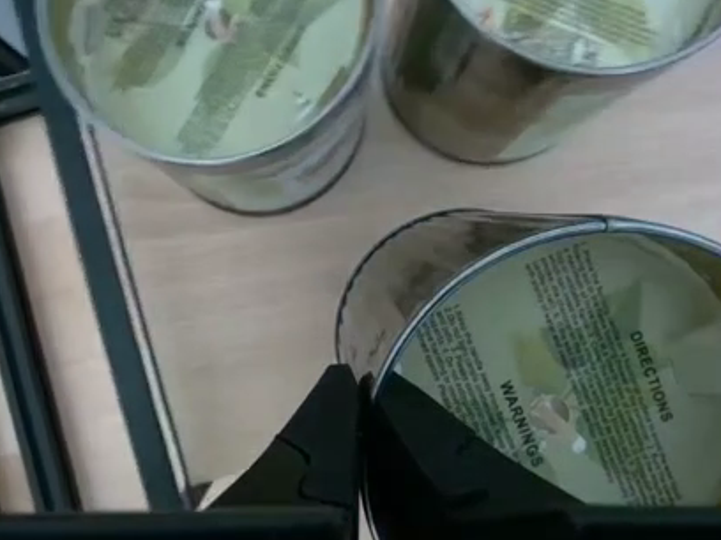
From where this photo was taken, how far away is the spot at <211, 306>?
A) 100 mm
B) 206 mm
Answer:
B)
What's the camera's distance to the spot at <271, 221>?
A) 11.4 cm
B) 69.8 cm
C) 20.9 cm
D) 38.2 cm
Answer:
C)
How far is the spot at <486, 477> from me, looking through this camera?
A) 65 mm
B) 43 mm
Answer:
A)
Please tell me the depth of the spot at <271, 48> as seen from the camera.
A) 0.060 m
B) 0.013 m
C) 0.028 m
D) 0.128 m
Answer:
D)
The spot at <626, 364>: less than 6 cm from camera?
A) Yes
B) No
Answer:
B)
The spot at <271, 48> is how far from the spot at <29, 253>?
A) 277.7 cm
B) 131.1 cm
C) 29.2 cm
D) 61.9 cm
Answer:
C)
